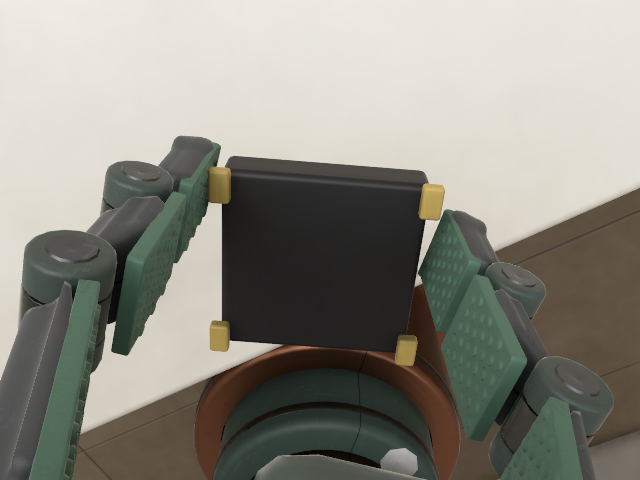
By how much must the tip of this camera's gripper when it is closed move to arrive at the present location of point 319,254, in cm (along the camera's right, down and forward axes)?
(-0.1, 0.5, 0.9)

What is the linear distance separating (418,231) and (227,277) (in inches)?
2.35

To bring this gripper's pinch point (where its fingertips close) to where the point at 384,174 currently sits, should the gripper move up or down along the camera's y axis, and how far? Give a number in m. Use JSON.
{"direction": "up", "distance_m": 0.019}

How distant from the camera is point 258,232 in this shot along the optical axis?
17.9 cm

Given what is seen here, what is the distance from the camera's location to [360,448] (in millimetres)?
713

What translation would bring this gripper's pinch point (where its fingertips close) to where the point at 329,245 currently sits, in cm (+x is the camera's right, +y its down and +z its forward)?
(0.2, 0.2, 0.8)

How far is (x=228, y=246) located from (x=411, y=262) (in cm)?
5.5

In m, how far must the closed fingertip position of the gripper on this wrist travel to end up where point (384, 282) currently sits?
0.027

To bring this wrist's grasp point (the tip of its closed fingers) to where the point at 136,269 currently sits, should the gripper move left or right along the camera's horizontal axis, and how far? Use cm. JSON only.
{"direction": "left", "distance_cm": 3.6}

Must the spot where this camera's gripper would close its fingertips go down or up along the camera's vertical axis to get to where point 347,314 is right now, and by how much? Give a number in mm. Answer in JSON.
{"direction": "down", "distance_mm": 24}

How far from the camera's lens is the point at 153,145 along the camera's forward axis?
333mm

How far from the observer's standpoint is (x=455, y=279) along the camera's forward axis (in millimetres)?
164

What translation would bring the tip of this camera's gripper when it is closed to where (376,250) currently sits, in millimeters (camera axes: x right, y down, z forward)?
(16, 3, 8)

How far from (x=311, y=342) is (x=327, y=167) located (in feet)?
0.190

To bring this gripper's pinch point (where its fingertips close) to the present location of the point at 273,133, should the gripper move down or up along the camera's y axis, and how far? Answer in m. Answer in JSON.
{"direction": "up", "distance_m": 0.058}

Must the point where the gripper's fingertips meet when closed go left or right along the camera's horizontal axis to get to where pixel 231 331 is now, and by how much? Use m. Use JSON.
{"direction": "left", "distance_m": 0.029}

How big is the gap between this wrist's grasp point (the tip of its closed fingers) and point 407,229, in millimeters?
25

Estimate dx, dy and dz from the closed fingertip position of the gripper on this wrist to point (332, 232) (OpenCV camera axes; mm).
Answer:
(3, -2, 6)

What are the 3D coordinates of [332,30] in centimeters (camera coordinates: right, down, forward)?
(0.6, -10.5, 30.4)

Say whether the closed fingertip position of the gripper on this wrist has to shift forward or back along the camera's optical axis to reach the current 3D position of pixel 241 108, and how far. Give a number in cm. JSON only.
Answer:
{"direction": "forward", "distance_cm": 15.1}
